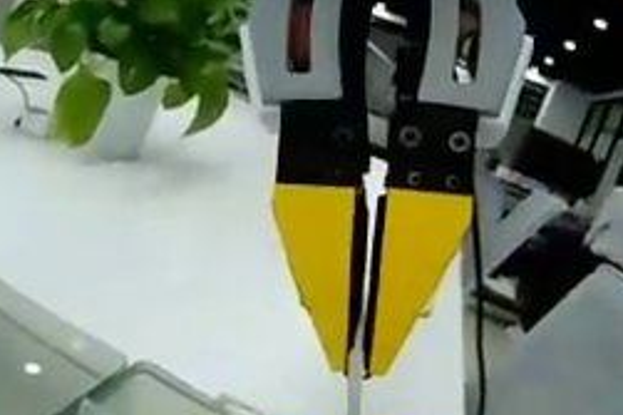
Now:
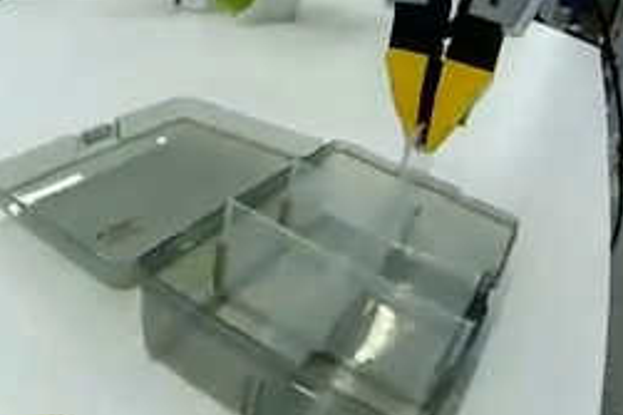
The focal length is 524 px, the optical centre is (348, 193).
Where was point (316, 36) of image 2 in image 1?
[161, 178]
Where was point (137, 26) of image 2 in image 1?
out of view
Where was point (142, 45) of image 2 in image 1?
out of view
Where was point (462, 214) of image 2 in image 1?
out of view
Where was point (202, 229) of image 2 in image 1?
out of view
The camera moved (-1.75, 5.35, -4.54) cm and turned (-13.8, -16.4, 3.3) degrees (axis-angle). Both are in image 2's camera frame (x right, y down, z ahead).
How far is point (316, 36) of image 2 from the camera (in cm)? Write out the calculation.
Same point in image 1: (161, 178)
Lens distortion: too large to triangulate
Depth ≈ 69.9 cm
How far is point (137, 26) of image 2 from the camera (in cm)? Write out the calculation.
Same point in image 1: out of view, so can't triangulate
Depth ≈ 57.3 cm
